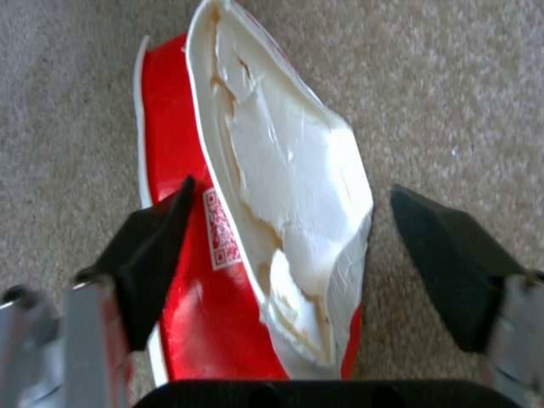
Point (35, 141) sits 7.3 in from the camera.
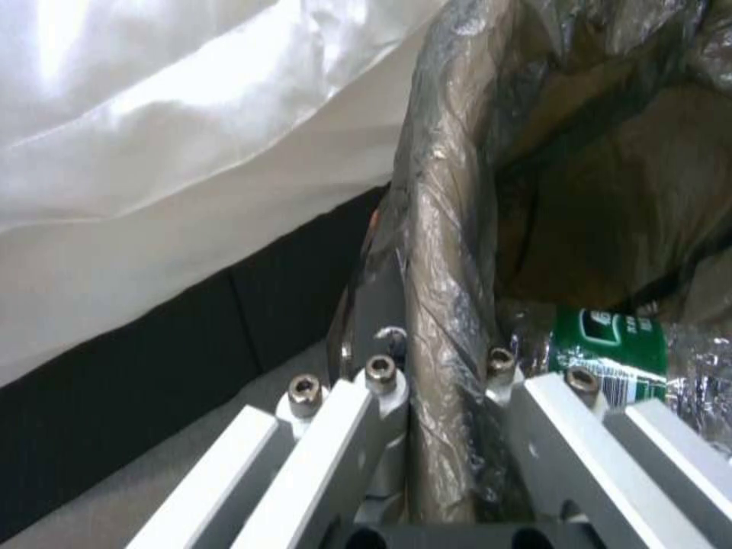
Point (43, 134) sits 6.3 in from the camera.
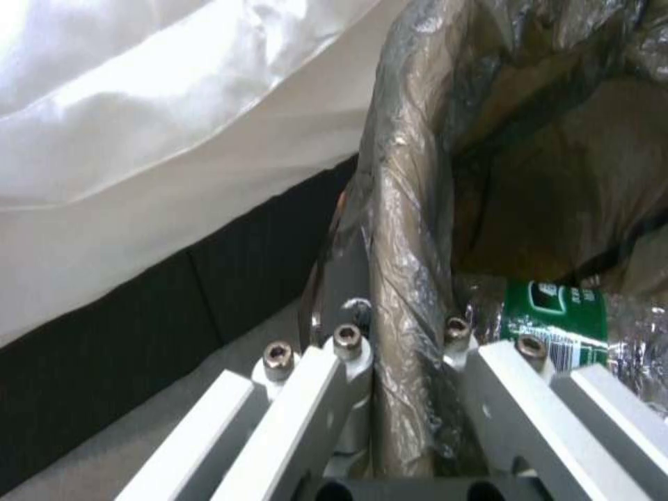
Point (76, 54) sits 6.1 in from the camera.
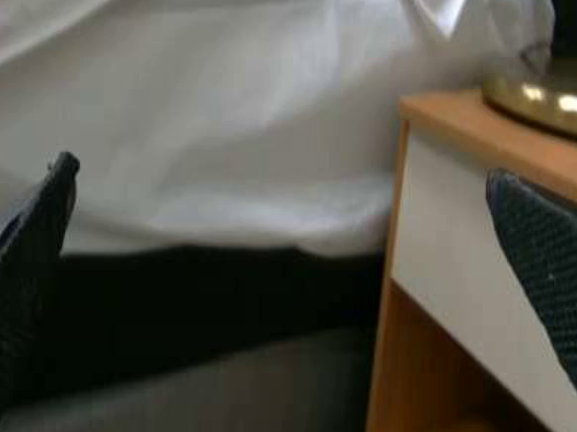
Point (194, 65) sits 17.2 in from the camera.
